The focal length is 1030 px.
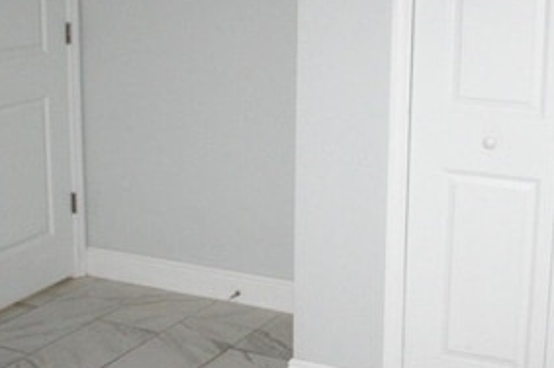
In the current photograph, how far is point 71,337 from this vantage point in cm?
390

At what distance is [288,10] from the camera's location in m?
3.92

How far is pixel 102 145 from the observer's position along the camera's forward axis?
14.5ft

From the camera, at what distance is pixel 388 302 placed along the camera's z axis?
127 inches

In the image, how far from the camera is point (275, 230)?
4.15 m

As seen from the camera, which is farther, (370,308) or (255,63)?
(255,63)

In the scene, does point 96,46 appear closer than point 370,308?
No

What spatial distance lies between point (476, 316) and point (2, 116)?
200 centimetres

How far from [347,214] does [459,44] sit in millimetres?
644

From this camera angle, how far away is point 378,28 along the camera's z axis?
303 centimetres

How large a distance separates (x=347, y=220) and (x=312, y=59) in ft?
1.68

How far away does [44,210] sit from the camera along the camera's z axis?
431cm

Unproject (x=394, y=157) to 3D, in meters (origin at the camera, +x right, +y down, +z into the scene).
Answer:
(0.35, -0.08, 3.09)

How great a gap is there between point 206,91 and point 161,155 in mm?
359

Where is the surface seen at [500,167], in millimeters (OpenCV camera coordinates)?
(649, -48, 2980)

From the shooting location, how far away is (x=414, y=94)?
3.05 metres

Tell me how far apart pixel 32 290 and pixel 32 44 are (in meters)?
1.01

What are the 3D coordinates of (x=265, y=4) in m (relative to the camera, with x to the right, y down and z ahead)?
(-0.04, -0.69, 3.95)

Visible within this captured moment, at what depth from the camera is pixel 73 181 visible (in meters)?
4.44

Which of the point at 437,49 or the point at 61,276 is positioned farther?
the point at 61,276

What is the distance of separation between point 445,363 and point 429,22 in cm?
104
